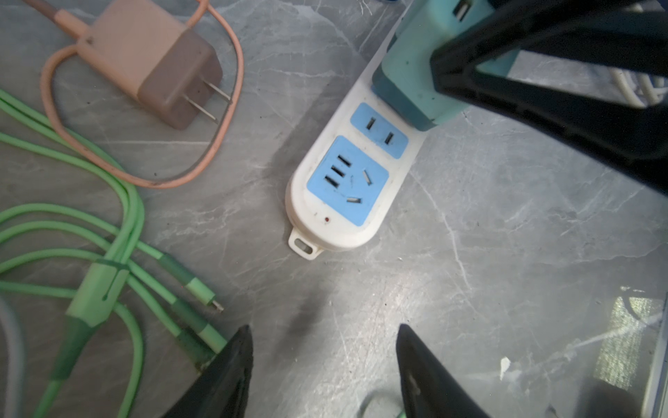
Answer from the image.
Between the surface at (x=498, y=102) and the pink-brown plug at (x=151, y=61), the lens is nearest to the surface at (x=498, y=102).
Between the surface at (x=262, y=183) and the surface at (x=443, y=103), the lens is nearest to the surface at (x=443, y=103).
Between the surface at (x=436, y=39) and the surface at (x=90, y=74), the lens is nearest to the surface at (x=436, y=39).
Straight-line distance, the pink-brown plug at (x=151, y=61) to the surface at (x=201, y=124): 35 millimetres.
